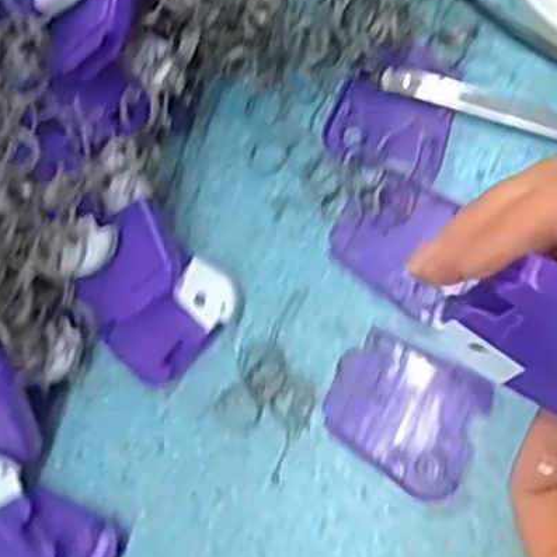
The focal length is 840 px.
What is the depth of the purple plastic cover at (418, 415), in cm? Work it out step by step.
Opposite edges: (330, 385), (472, 453)
True size ≈ 6.3 cm
Size in pixels = √((472 − 330)² + (453 − 385)²) = 157 px
Distance = focal length × true size / size in pixels = 840 × 6.3 / 157 = 33.7 cm
